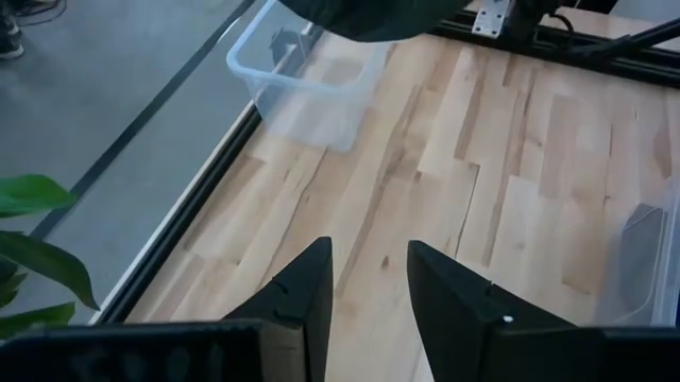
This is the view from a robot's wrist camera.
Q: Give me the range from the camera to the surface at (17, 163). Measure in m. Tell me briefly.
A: I'd say 1.53 m.
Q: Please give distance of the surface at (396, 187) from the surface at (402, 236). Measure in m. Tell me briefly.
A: Somewhere around 0.08 m.
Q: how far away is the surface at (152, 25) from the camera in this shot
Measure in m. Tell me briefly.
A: About 1.99 m from the camera.
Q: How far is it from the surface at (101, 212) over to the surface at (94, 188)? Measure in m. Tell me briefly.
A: Looks like 0.14 m.
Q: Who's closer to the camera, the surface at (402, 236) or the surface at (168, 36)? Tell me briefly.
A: The surface at (402, 236), it seems.
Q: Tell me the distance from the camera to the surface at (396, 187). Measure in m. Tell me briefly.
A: Around 0.51 m.
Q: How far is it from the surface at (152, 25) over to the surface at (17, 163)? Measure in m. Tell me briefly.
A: About 1.03 m.
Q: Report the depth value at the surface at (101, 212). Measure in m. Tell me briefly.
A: That's 1.41 m.
